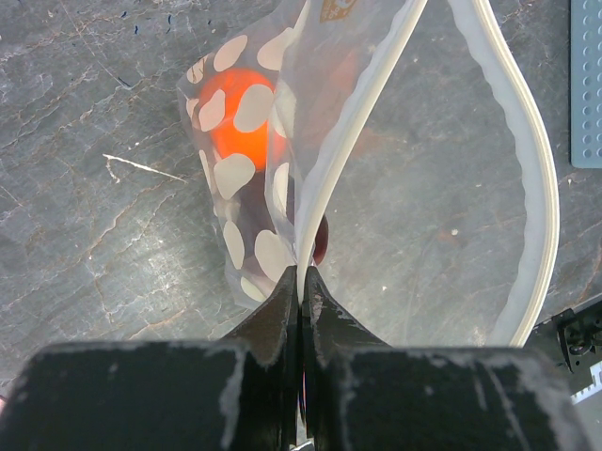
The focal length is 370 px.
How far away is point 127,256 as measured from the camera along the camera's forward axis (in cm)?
31.3

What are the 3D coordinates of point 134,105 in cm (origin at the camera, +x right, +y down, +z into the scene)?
(-14.1, -9.8, 29.9)

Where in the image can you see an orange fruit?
(243, 122)

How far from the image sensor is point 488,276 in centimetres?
40.7

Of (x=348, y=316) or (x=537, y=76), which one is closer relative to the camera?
(x=348, y=316)

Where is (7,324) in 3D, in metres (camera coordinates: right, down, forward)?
(-0.245, 0.082, 0.298)

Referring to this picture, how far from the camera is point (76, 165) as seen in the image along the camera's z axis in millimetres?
295

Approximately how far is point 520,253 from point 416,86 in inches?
8.76

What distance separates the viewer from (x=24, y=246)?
293 millimetres

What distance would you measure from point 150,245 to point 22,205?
0.334 feet

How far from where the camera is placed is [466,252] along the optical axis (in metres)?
0.40

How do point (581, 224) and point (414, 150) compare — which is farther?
point (581, 224)

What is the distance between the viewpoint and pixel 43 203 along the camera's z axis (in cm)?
29.2

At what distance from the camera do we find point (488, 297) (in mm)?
411

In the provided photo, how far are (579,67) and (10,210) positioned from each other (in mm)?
553

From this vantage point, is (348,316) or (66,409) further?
(348,316)

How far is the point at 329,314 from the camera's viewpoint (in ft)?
0.31

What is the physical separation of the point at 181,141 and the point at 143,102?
4.2cm
